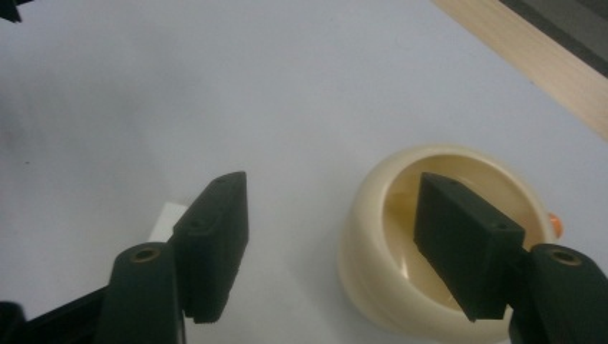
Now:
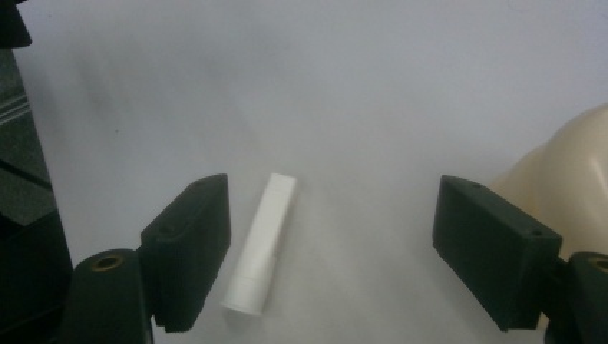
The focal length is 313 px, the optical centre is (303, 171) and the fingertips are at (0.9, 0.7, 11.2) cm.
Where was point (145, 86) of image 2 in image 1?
[59, 119]
